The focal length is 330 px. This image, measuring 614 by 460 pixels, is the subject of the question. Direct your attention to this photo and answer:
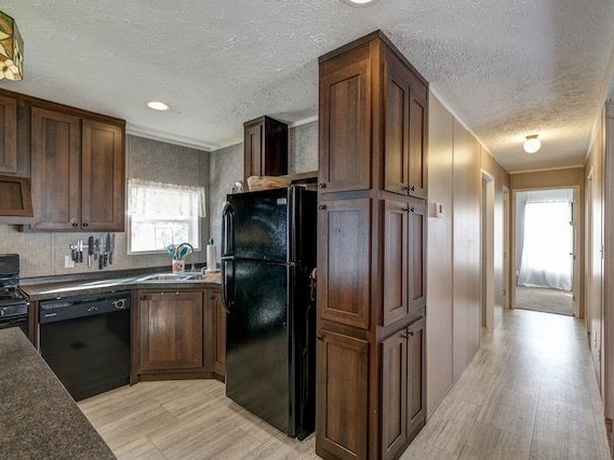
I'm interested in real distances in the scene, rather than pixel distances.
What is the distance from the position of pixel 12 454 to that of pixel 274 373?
1.70 m

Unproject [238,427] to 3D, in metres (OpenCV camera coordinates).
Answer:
(-0.49, 1.40, 2.33)

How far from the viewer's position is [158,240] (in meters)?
3.75

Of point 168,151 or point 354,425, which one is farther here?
point 168,151

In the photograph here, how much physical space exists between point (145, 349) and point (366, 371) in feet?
7.11

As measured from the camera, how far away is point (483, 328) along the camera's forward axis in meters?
4.46

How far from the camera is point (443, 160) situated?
104 inches

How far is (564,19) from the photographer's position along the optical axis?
156cm

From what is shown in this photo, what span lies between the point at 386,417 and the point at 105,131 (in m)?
3.25

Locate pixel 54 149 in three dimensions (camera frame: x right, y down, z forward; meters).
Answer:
(-2.09, -0.67, 2.75)

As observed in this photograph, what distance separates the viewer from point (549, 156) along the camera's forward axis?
14.2 feet

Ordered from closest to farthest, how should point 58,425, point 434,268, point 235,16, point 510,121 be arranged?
point 58,425 → point 235,16 → point 434,268 → point 510,121

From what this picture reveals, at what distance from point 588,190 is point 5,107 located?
20.1 feet

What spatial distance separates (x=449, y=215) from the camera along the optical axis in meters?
2.77

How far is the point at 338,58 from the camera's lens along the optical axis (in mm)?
1904

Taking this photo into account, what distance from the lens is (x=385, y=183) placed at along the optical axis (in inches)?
70.7

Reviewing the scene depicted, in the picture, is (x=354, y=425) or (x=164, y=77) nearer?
(x=354, y=425)

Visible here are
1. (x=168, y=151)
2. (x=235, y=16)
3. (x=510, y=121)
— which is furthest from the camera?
(x=168, y=151)

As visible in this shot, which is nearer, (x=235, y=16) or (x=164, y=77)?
(x=235, y=16)

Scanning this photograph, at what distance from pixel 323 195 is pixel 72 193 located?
7.52 feet

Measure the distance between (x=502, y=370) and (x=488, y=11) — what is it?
3.14 m

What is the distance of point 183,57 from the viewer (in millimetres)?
2025

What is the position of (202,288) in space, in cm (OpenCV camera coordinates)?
(-96, 55, 304)
